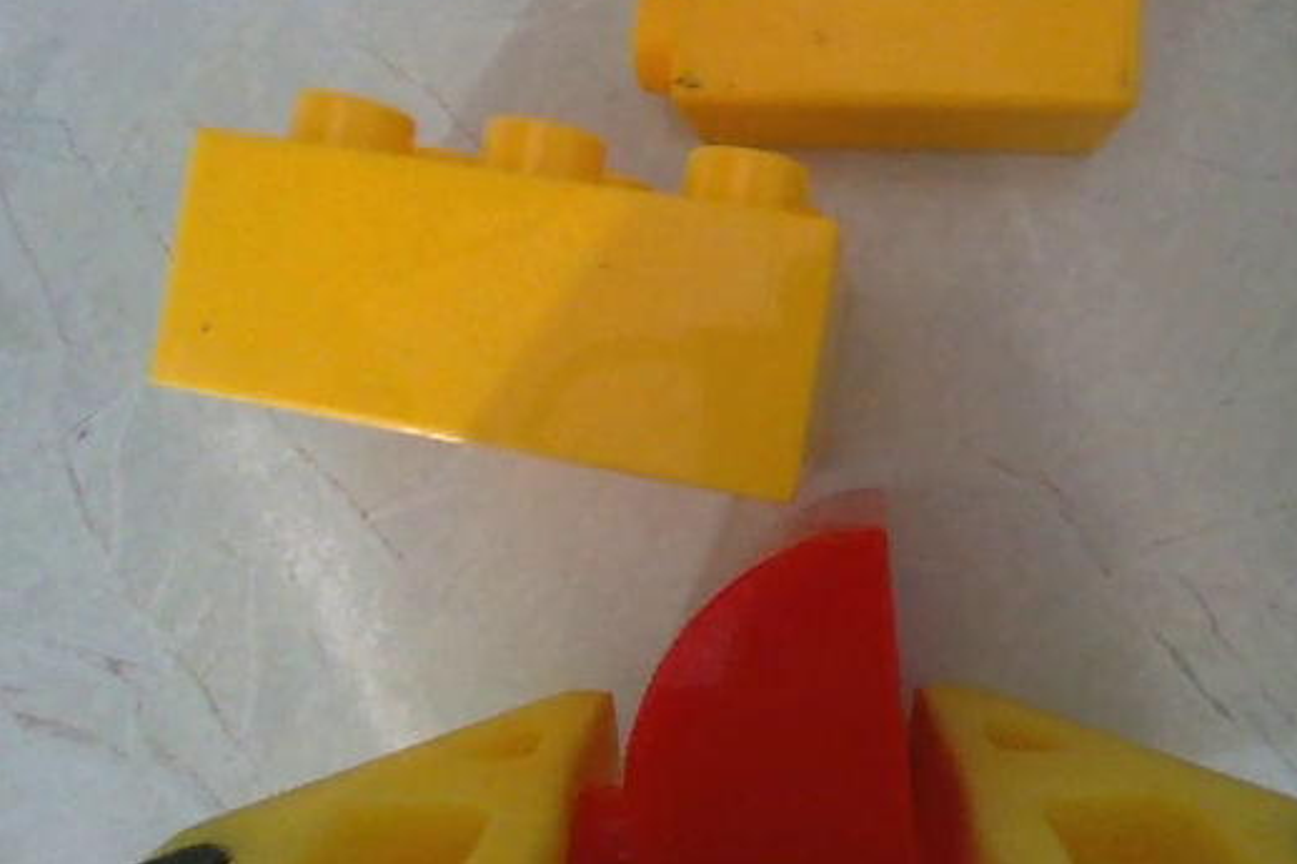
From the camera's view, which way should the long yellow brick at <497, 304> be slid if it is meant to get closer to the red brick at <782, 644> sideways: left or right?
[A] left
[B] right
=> B
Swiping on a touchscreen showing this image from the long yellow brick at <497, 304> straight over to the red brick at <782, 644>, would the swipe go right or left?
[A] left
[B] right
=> B
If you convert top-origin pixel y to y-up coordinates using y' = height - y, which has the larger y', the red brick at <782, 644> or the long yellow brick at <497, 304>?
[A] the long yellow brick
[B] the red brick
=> A
